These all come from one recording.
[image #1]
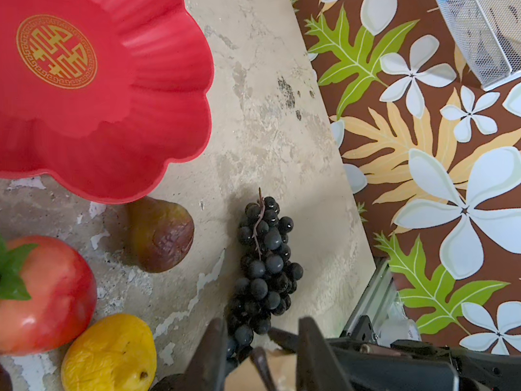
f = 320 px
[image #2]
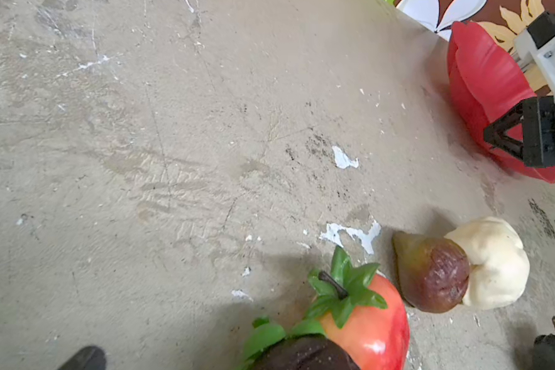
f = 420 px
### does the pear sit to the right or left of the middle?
right

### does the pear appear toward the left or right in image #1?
left

